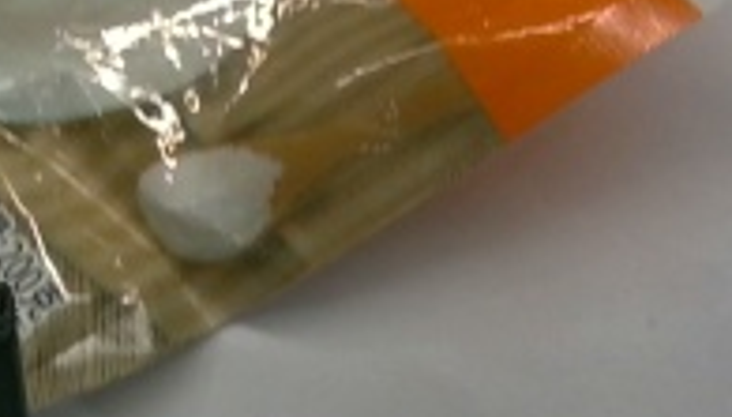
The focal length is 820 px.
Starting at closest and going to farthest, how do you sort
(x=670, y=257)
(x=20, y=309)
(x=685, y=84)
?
(x=20, y=309), (x=670, y=257), (x=685, y=84)

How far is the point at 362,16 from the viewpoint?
0.496 ft

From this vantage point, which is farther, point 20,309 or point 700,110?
point 700,110

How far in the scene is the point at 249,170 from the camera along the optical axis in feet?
0.473

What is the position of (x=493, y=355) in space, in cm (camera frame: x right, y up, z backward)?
(2.3, -2.7, -14.9)

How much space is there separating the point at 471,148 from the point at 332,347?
45mm

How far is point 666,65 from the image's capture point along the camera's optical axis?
0.183 m

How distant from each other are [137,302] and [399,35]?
0.066 metres

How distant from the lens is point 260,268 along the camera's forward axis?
148mm

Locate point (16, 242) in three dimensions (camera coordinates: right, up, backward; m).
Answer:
(-0.062, -0.006, -0.143)

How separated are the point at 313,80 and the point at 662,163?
0.246 ft

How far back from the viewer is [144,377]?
15.0cm

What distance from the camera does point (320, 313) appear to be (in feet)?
0.509

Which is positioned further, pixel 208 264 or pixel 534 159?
pixel 534 159

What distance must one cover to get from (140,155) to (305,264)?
0.118 ft

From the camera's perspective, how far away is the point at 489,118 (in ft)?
0.454

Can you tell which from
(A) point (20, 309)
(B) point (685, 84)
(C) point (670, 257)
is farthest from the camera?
(B) point (685, 84)

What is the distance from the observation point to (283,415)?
14.5 cm

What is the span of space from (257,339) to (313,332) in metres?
0.011

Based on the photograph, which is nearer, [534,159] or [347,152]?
[347,152]

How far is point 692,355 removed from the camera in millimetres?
147

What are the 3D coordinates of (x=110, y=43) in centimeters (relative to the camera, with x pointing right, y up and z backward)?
(-4.8, 3.1, -15.6)

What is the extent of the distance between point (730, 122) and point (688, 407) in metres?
0.066
